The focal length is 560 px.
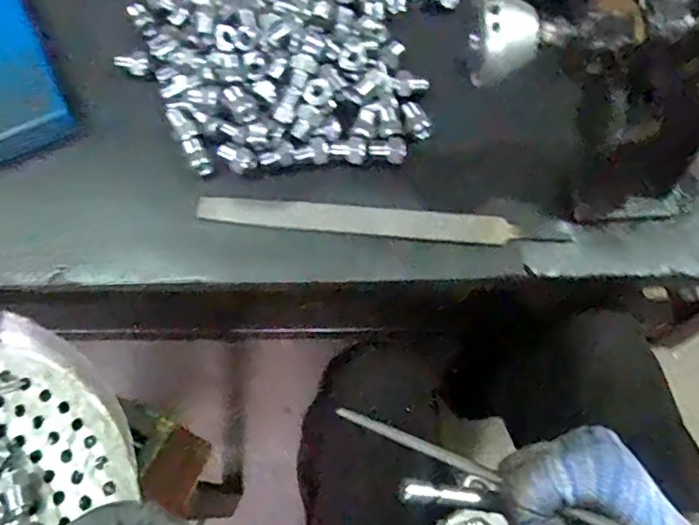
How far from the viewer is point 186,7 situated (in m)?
0.543

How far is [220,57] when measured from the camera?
493 millimetres

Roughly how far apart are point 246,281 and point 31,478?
0.224 m

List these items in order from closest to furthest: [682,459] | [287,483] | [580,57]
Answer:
[580,57] → [682,459] → [287,483]

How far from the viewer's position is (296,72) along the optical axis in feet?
1.575

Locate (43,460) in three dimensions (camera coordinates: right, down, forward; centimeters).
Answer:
(-24.3, 15.7, 44.7)

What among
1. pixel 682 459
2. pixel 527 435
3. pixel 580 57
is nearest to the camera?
pixel 580 57

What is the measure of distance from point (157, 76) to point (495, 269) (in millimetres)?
350

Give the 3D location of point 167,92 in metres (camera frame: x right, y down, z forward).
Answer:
(-0.162, -0.152, 0.501)

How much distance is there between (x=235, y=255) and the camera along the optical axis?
45.9 centimetres

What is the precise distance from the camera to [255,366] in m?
0.991

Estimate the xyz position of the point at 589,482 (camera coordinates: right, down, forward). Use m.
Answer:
(0.104, 0.096, 0.245)

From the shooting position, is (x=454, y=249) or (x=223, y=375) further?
(x=223, y=375)

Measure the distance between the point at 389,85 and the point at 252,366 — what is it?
2.071 ft

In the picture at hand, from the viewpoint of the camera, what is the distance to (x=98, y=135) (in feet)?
1.668

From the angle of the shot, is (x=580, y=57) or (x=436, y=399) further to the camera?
(x=436, y=399)

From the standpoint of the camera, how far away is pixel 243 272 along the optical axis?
1.495ft

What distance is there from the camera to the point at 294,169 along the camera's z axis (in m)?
0.485

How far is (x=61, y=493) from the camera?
0.436m

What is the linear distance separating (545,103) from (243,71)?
0.258 m

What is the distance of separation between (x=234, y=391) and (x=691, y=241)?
74.7 cm

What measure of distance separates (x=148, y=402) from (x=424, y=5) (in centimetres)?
73.9
